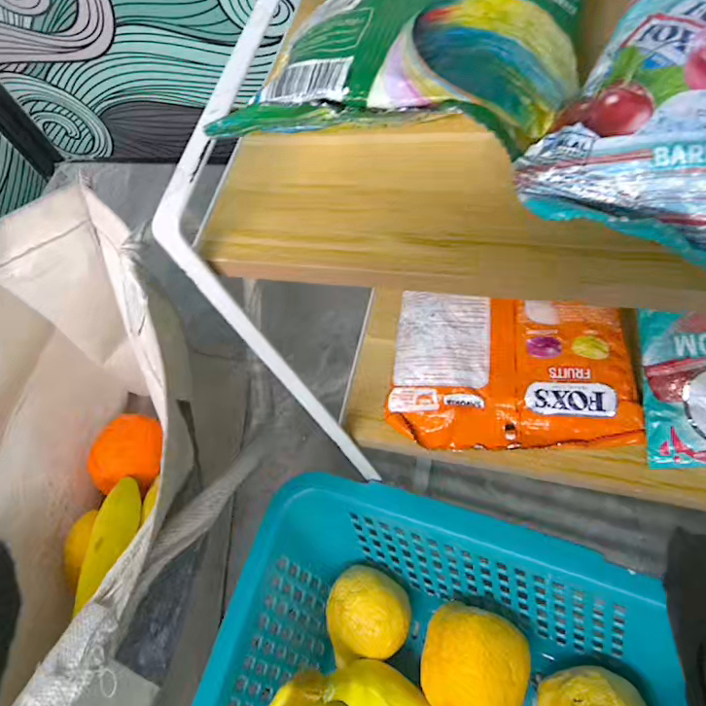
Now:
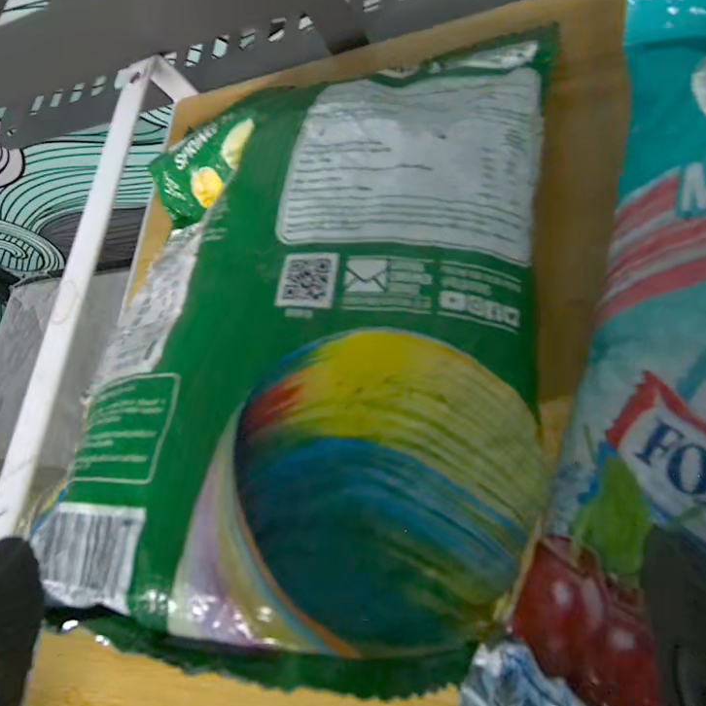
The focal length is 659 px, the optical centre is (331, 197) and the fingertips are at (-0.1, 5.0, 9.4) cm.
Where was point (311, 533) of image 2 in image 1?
[457, 59]
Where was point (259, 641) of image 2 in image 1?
[425, 98]
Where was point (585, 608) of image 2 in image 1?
[598, 101]
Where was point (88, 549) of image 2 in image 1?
[313, 77]
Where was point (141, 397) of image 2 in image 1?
[346, 19]
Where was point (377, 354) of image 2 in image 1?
[498, 2]
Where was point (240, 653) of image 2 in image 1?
[412, 107]
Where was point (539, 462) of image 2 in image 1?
[577, 73]
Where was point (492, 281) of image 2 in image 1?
out of view
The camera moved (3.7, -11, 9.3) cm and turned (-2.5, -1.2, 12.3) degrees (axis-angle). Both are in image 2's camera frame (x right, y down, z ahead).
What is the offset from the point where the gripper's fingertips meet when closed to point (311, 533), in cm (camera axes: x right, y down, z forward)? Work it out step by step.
Same point in image 1: (457, 59)
Lens distortion: small
With the camera's turn undone = (457, 59) rotated by (2.5, 1.2, -12.3) degrees = (437, 3)
Parallax in y = 3 − 533 = -530 px
Pixels from centre = 3 − 197 = -194 px
Depth = (focal length × move down − pixels from centre × move ahead) ÷ parallax = (659 × (-11) − (-194) × 9.3) ÷ (-530) = (-7249 − (-1804.2)) ÷ (-530) = -5444.8 ÷ (-530) = 10.3 cm
Right of the camera ≈ -0.3 cm
Down from the camera ≈ 4.9 cm
Offset = (right, down, depth) − fingertips = (-0.3, 4.9, 10.3) − (-0.1, 5.0, 9.4) = (-0.2, -0.1, 0.9) cm
Between the fingers? maybe
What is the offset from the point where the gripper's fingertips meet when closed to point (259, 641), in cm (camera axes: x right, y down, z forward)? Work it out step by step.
Same point in image 1: (425, 98)
Lens distortion: small
With the camera's turn undone = (425, 98) rotated by (2.5, 1.2, -12.3) degrees = (413, 49)
Parallax in y = 49 − 641 = -592 px
Pixels from centre = 49 − 197 = -148 px
Depth = (focal length × move down − pixels from centre × move ahead) ÷ parallax = (659 × (-11) − (-148) × 9.3) ÷ (-592) = (-7249 − (-1376.4)) ÷ (-592) = -5872.6 ÷ (-592) = 9.9 cm
Right of the camera ≈ -1.1 cm
Down from the camera ≈ 6.3 cm
Offset = (right, down, depth) − fingertips = (-1.1, 6.3, 9.9) − (-0.1, 5.0, 9.4) = (-1.0, 1.3, 0.5) cm
Between the fingers? maybe
